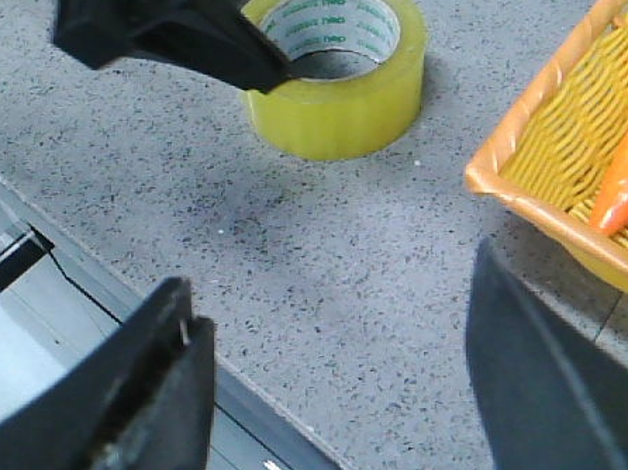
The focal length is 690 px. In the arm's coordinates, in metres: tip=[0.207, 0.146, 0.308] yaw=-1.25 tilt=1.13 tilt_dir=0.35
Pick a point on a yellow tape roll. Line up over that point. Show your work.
Yellow tape roll: at (323, 120)
Where the gripper would land: below the picture
Error right in the picture ~ -0.012 m
Error up in the picture ~ 0.201 m
Picture right, in the arm's axes = (cos(yaw), sin(yaw)) = (cos(-1.25), sin(-1.25)) = (0.315, -0.949)
Picture up, in the arm's axes = (-sin(yaw), cos(yaw)) = (0.949, 0.315)
Move = error right * picture right + error up * picture up = -0.012 * (0.315, -0.949) + 0.201 * (0.949, 0.315) = (0.187, 0.075) m
Target = tip + move = (0.207, 0.146) + (0.187, 0.075) = (0.394, 0.221) m
Distance to move = sqrt(0.187**2 + 0.075**2) = 0.201 m
Lined up already (within 0.02 m)? 0.201 >= 0.02, so no
